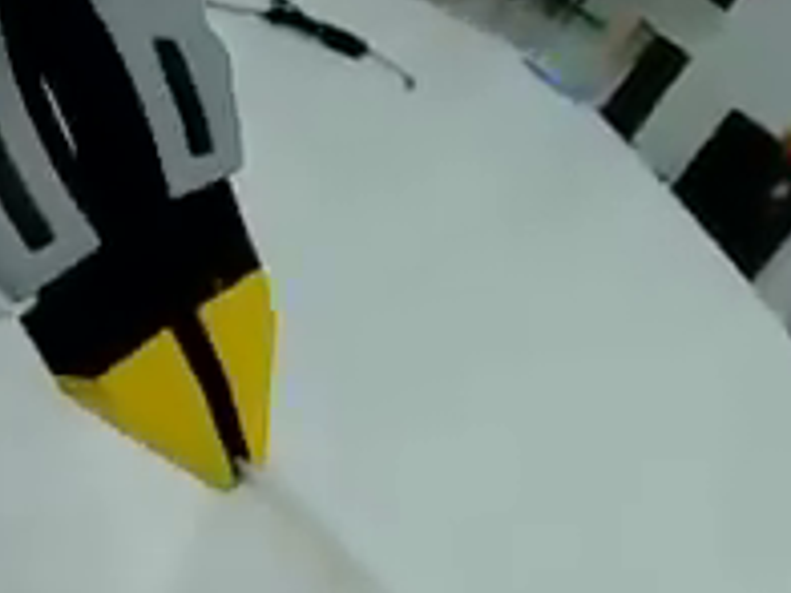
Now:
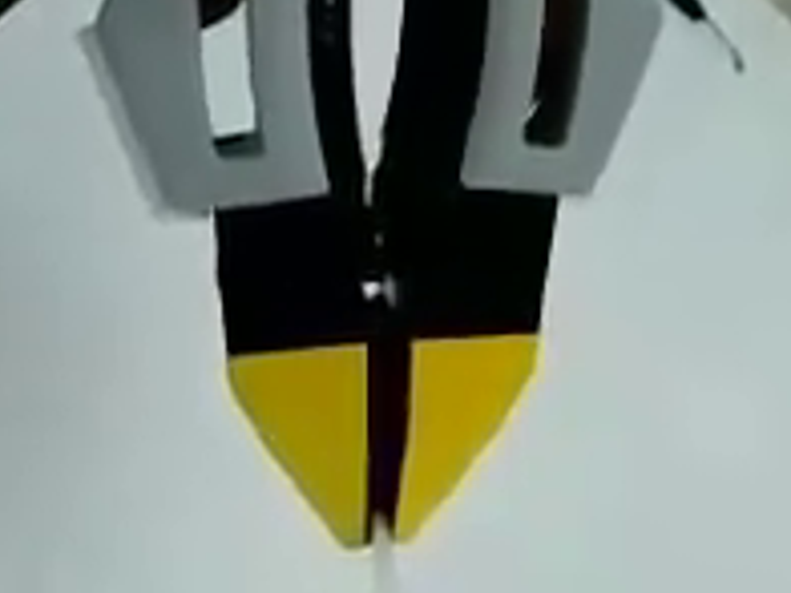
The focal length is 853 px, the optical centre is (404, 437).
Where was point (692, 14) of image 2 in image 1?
[352, 51]
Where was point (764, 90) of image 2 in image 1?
[454, 99]
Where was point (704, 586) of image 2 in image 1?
[459, 565]
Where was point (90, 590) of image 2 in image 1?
out of view
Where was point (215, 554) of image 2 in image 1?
out of view
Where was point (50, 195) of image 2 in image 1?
out of view
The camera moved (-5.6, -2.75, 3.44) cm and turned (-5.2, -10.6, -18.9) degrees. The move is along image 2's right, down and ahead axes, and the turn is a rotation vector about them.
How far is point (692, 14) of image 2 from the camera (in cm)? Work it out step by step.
In image 1: (352, 51)
Lens distortion: too large to triangulate
Depth by eye ≈ 90.3 cm
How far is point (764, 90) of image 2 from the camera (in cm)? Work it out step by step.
In image 1: (454, 99)
Lens distortion: too large to triangulate
Depth by eye ≈ 96.1 cm
